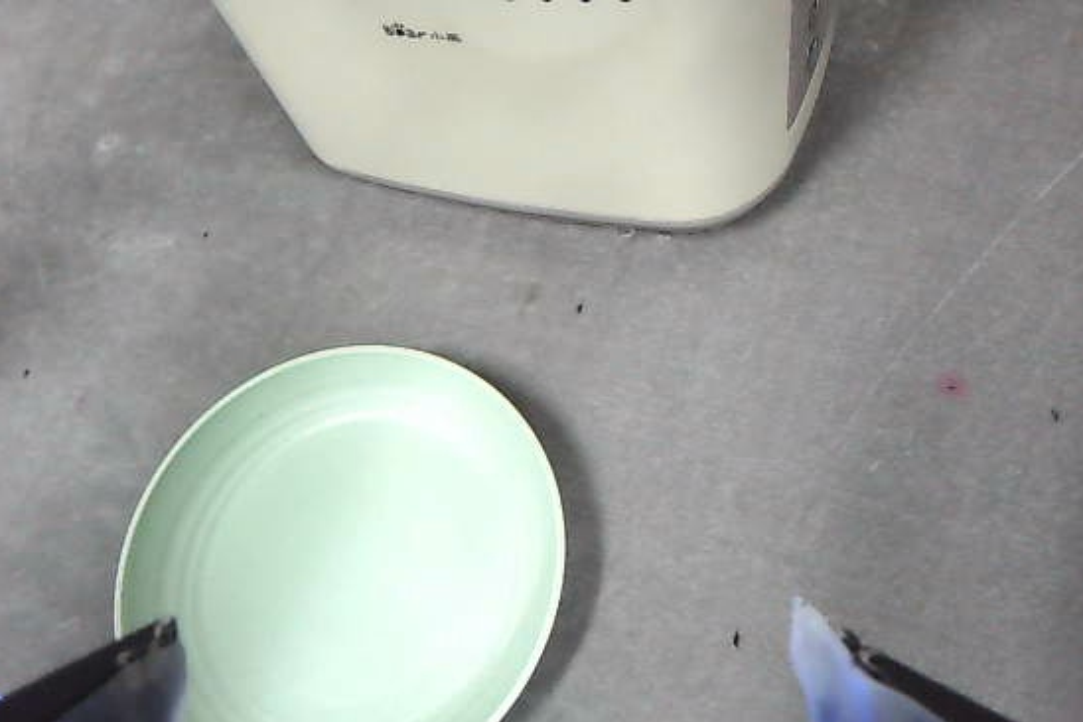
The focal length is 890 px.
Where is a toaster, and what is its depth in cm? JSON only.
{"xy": [638, 113], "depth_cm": 33.0}
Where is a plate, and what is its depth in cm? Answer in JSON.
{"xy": [350, 543], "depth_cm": 39.0}
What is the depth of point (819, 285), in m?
0.383
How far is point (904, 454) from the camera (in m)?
0.350
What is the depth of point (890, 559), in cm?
33.8
